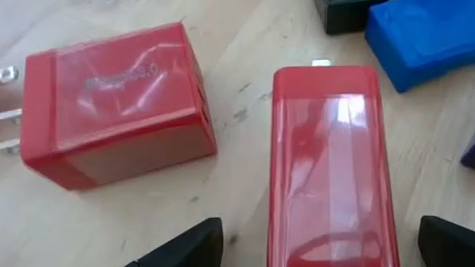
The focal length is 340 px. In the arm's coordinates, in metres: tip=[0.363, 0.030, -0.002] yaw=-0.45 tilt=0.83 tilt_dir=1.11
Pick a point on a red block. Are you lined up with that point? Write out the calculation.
Red block: at (332, 181)
Going straight down, the gripper lands at: (319, 228)
Offset right in the picture ≈ 0.000 m
Offset up in the picture ≈ 0.000 m
Picture right, in the arm's axes = (cos(yaw), sin(yaw)) = (cos(-0.45), sin(-0.45)) = (0.900, -0.435)
Picture up, in the arm's axes = (-sin(yaw), cos(yaw)) = (0.435, 0.900)
Move = offset right * picture right + offset up * picture up = 0.000 * (0.900, -0.435) + 0.000 * (0.435, 0.900) = (0.000, 0.000) m
Target = tip + move = (0.363, 0.030) + (0.000, 0.000) = (0.363, 0.030) m
Distance to move = sqrt(0.000^2 + 0.000^2) = 0.000 m
Lined up (within 0.02 m)? 0.000 < 0.02, so yes
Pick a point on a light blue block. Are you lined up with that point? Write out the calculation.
Light blue block: at (457, 29)
Going straight down, the gripper lands at: (319, 228)
Offset right in the picture ≈ 0.056 m
Offset up in the picture ≈ 0.075 m
Picture right, in the arm's axes = (cos(yaw), sin(yaw)) = (cos(-0.45), sin(-0.45)) = (0.900, -0.435)
Picture up, in the arm's axes = (-sin(yaw), cos(yaw)) = (0.435, 0.900)
Move = offset right * picture right + offset up * picture up = 0.056 * (0.900, -0.435) + 0.075 * (0.435, 0.900) = (0.083, 0.043) m
Target = tip + move = (0.363, 0.030) + (0.083, 0.043) = (0.446, 0.073) m
Distance to move = sqrt(0.083^2 + 0.043^2) = 0.093 m
Lined up (within 0.02 m)? 0.093 >= 0.02, so no
